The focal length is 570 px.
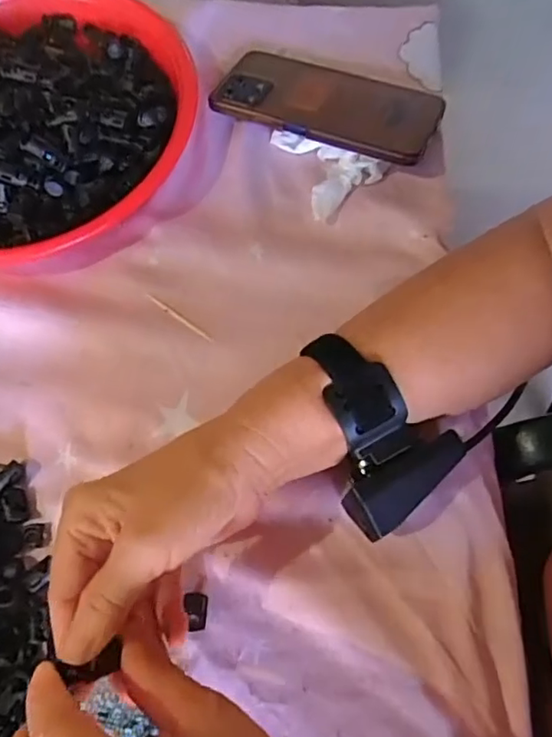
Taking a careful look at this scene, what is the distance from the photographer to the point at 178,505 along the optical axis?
0.251 m

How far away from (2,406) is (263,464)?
18.9 cm

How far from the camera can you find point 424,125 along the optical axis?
0.403 meters

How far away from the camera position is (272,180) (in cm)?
41.5

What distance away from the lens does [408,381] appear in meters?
0.302

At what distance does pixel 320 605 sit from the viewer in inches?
12.24

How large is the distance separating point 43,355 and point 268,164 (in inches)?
8.29

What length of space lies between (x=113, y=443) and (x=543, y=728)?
1.000ft

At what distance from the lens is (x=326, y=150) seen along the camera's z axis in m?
0.409

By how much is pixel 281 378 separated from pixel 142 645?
0.139m

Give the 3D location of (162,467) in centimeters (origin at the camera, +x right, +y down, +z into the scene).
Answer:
(-5.3, 4.6, 26.7)

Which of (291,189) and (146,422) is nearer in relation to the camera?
(146,422)

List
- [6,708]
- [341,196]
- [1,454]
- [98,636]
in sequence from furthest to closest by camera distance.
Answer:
1. [341,196]
2. [1,454]
3. [6,708]
4. [98,636]

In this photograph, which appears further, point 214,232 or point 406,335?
point 214,232

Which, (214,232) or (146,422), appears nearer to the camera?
(146,422)

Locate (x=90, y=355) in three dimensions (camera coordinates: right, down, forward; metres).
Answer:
(-0.121, -0.008, 0.371)

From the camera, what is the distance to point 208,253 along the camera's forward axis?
39.2 centimetres

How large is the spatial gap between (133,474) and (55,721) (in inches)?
3.96

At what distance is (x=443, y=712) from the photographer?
289 millimetres

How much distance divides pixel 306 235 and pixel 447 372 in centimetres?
14.6

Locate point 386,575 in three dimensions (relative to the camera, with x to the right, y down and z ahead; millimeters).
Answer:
(62, 116, 318)

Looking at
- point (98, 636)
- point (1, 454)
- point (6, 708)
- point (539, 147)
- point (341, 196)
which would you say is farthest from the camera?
point (539, 147)

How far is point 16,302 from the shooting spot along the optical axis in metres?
0.383
